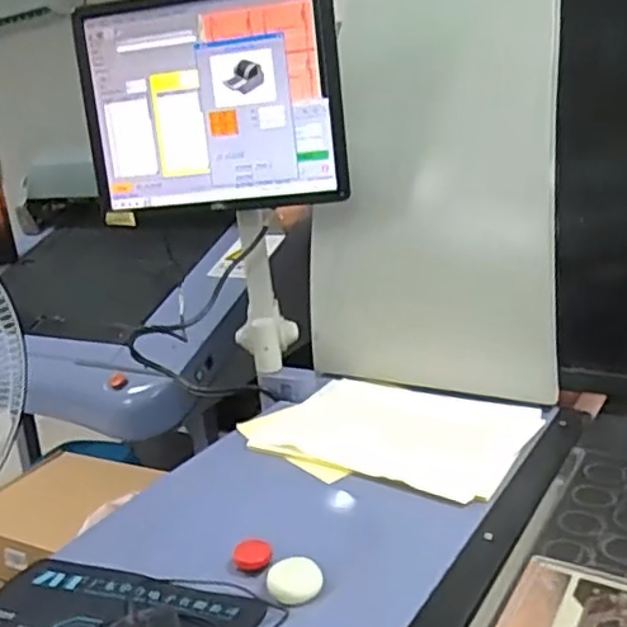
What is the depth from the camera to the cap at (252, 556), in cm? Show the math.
Edge pixels: (232, 556), (272, 556)
Actual size across the view ≈ 4.1 cm
Size in the image = 272 - 232 = 40 px
Focal length ≈ 710 px
Distance = focal length × actual size / size in the image = 710 × 4.1 / 40 = 72.8 cm
